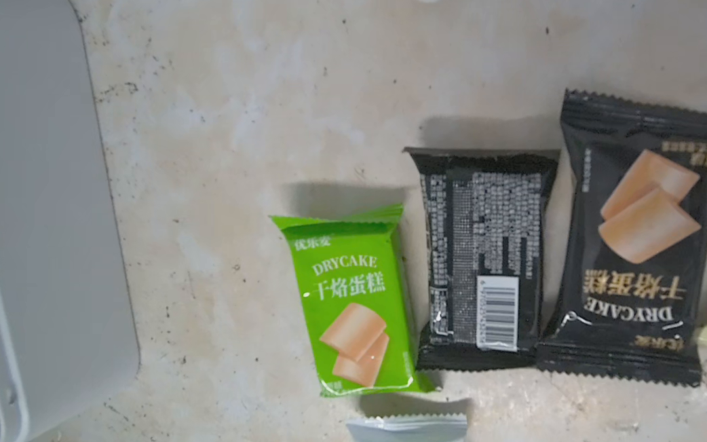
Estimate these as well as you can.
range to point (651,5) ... 13 centimetres
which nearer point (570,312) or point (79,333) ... point (570,312)
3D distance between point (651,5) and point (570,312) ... 10 centimetres
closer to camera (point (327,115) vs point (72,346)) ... point (327,115)
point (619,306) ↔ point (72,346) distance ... 22 centimetres
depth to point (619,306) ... 13 centimetres
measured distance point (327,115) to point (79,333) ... 14 centimetres
